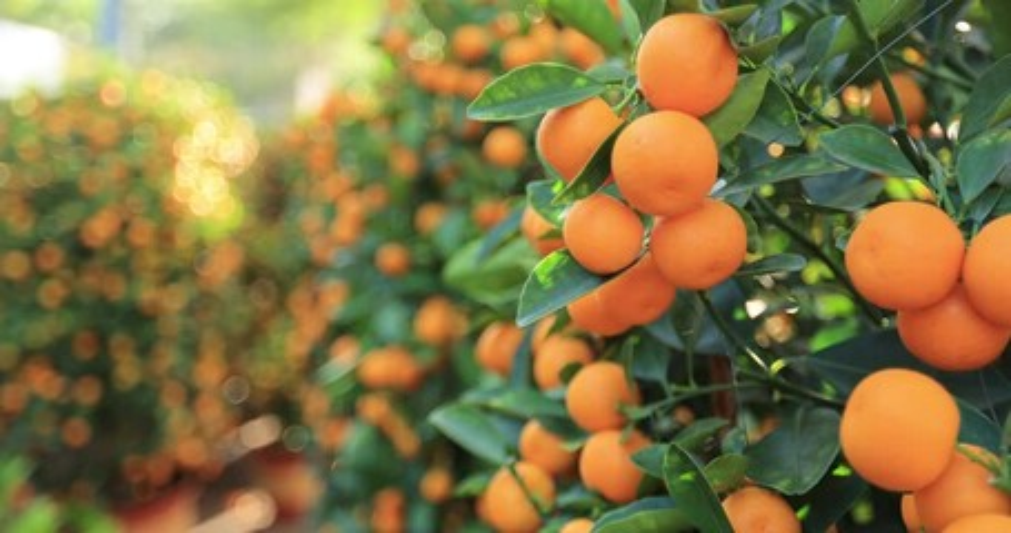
- the ripe orange fruit @ (898, 429) width across: 42 mm
- the green leaf @ (534, 92)–the ripe orange fruit @ (898, 429) distance: 192 mm
